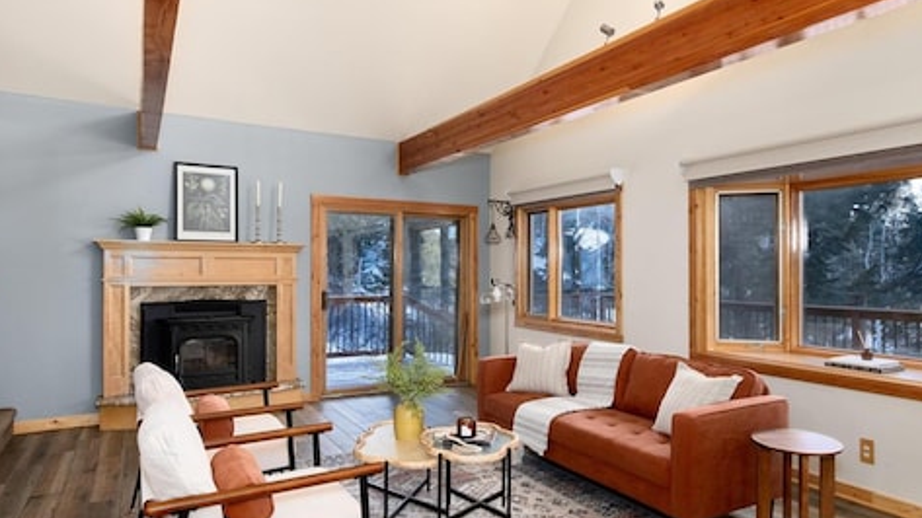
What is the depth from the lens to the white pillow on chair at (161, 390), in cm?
280.4
